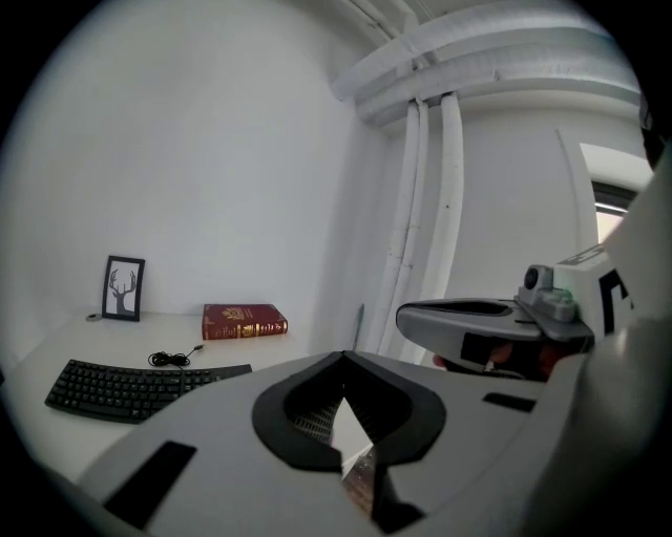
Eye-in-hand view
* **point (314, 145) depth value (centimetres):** 64.7
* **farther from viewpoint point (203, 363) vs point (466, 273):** point (466, 273)
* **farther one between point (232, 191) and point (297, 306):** point (297, 306)
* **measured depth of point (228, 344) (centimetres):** 38.3
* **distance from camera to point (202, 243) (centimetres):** 46.0
